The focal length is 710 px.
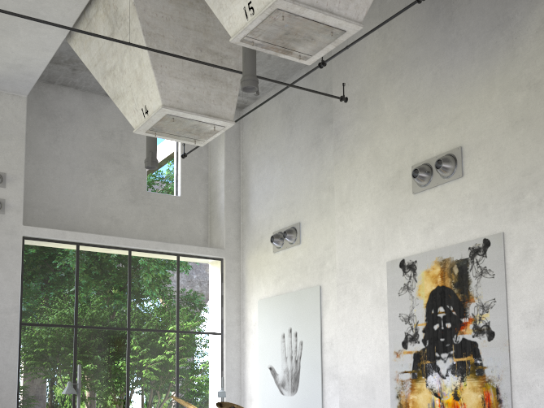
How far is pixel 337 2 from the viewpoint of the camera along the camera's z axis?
854cm

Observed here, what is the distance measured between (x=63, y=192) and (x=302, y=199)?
5.24m

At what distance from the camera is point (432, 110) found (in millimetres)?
11381

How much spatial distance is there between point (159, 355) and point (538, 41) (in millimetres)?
26057

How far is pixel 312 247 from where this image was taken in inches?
565

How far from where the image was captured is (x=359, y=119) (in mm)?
12938

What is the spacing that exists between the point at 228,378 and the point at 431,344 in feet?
21.4

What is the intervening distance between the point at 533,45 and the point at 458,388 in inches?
187

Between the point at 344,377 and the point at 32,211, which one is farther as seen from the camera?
the point at 32,211

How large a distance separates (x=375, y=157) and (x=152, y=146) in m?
3.77

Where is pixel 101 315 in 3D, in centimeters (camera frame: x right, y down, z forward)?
(-755, 491, 3110)

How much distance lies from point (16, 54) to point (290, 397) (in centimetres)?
828

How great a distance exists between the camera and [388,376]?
442 inches

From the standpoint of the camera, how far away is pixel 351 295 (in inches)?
486

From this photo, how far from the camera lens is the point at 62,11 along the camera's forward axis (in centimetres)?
1197

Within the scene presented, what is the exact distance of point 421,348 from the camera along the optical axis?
10.7 metres

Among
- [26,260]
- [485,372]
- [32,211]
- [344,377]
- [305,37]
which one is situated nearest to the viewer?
[305,37]

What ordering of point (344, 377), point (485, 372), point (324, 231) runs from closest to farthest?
1. point (485, 372)
2. point (344, 377)
3. point (324, 231)

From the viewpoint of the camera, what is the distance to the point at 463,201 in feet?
34.5

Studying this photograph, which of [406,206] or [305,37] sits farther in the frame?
[406,206]

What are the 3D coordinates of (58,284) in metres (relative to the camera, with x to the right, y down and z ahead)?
(-9.87, 3.71, 32.62)

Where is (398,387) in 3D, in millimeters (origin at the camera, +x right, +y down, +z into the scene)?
(1987, 2866, 10975)
